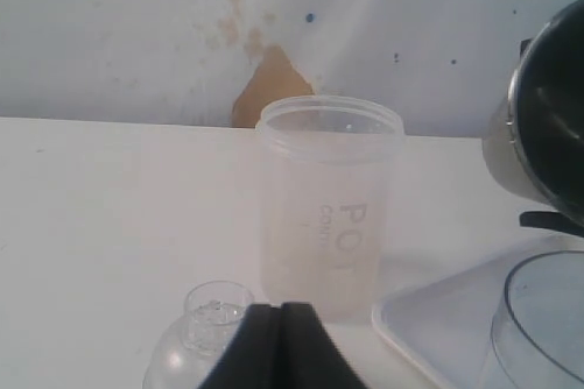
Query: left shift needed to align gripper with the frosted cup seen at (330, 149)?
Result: No
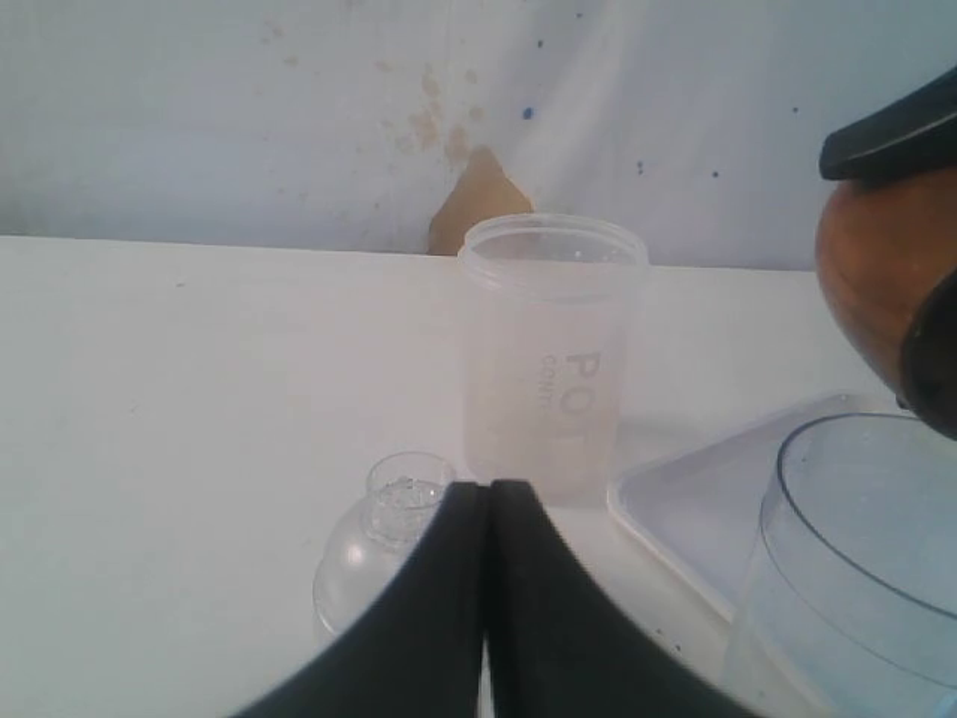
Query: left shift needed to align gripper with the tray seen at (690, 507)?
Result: No
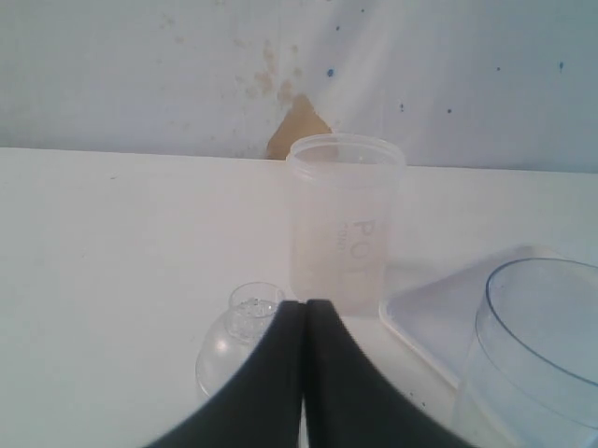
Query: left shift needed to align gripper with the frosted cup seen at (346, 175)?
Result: No
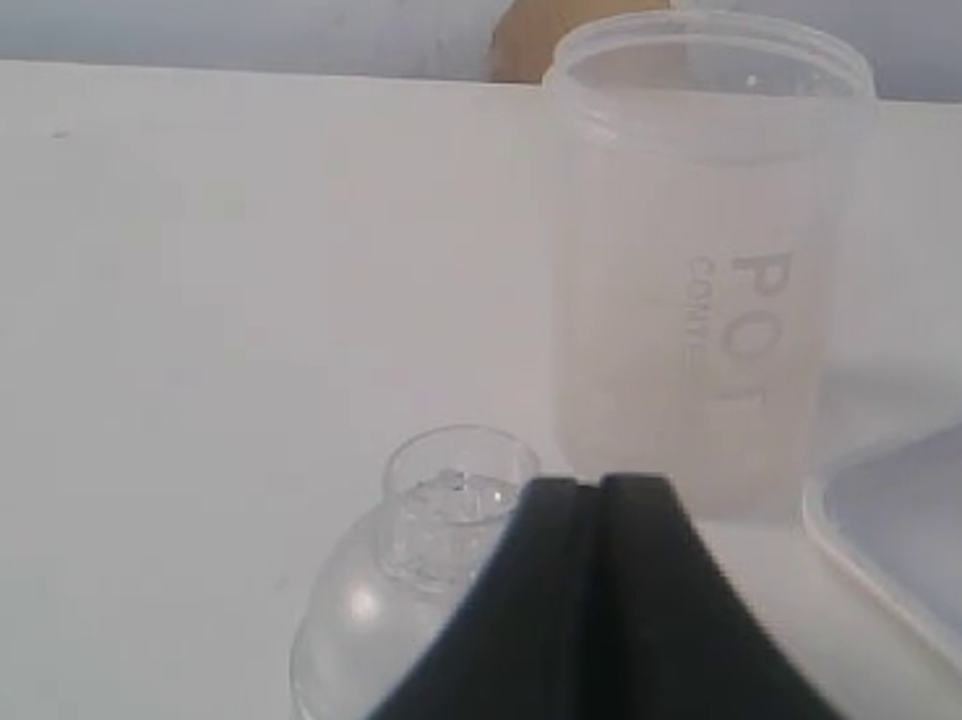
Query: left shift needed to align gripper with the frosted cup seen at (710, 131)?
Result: No
